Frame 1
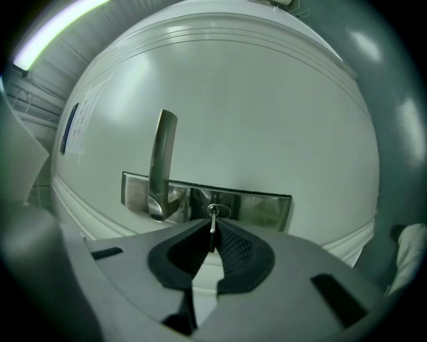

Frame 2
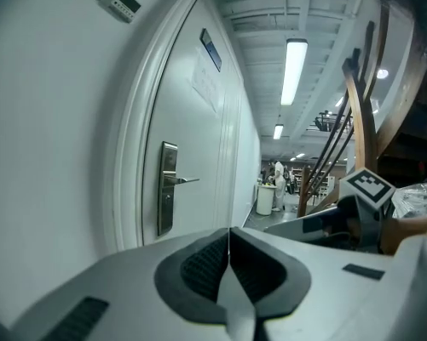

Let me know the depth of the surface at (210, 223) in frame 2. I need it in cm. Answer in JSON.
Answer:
{"answer_cm": 82.8}
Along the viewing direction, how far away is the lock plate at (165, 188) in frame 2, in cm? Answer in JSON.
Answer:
{"answer_cm": 43.3}
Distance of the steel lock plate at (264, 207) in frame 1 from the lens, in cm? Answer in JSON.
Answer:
{"answer_cm": 14.4}
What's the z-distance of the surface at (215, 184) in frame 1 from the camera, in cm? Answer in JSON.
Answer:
{"answer_cm": 15.5}
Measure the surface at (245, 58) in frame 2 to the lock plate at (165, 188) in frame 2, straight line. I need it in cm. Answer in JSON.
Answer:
{"answer_cm": 183.3}
